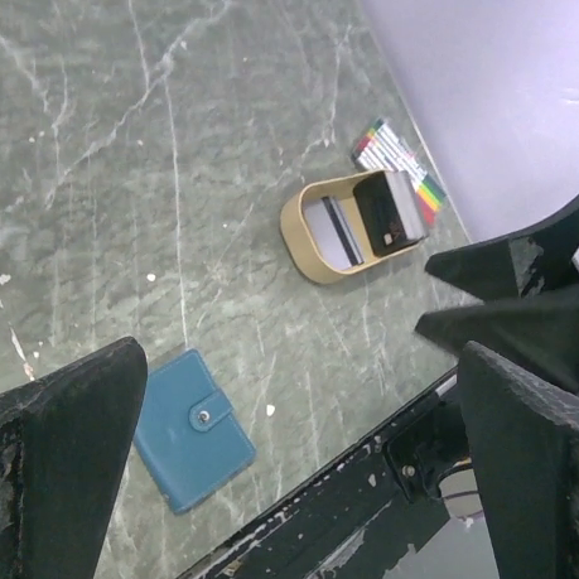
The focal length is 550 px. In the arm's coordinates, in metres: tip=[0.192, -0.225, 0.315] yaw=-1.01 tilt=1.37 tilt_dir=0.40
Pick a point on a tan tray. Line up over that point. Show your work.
Tan tray: pixel (299, 236)
Where the gripper would land: (29, 452)
Offset right in the picture ≈ 0.197 m
Offset up in the picture ≈ 0.227 m
Picture right, in the arm's axes = (cos(yaw), sin(yaw)) = (cos(-1.01), sin(-1.01)) = (0.532, -0.847)
Picture up, in the arm's axes = (-sin(yaw), cos(yaw)) = (0.847, 0.532)
Move = offset right × picture right + offset up × picture up = 0.197 × (0.532, -0.847) + 0.227 × (0.847, 0.532) = (0.297, -0.046) m
Goal = tip + move = (0.192, -0.225) + (0.297, -0.046) = (0.489, -0.271) m
Length of the move = √(0.297² + (-0.046)²) = 0.301 m
Lined up before the move (within 0.02 m)? 0.301 ≥ 0.02, so no
